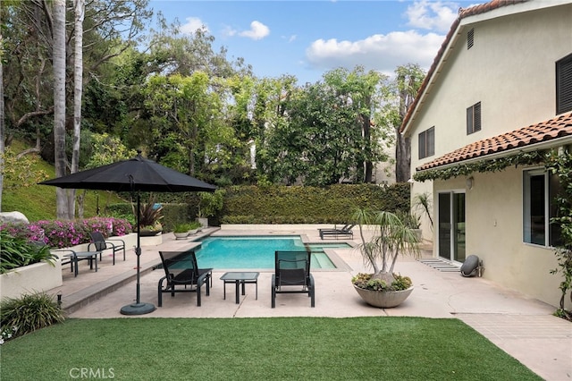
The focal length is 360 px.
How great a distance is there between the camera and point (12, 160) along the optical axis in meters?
11.5

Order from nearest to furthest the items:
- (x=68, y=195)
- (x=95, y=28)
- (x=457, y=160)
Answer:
(x=457, y=160) < (x=68, y=195) < (x=95, y=28)

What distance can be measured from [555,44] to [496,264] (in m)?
5.16

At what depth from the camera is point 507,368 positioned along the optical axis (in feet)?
13.9

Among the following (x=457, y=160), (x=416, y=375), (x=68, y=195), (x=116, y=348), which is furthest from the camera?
(x=68, y=195)

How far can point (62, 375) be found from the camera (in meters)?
4.07

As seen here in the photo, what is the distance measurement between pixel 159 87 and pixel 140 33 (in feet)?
12.1

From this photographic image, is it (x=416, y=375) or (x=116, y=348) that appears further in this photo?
(x=116, y=348)

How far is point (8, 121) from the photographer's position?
21531 mm

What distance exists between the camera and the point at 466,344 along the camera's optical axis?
491cm

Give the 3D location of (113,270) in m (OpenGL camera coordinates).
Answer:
(-4.85, -2.24, -10.16)

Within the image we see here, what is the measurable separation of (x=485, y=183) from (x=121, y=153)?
53.0 feet

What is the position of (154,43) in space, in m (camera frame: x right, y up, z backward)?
(-10.51, 11.72, -28.86)

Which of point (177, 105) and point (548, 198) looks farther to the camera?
point (177, 105)

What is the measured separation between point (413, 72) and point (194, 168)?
19.0m

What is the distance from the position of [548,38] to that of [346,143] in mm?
19085

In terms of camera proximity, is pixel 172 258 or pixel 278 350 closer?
pixel 278 350

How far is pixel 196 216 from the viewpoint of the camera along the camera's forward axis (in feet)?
84.6

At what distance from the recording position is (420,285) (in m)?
8.49

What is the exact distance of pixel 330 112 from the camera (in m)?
27.0

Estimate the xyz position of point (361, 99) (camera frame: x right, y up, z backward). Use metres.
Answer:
(5.78, 6.94, -27.69)

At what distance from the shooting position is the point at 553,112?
8.02 metres

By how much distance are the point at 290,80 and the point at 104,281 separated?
886 inches
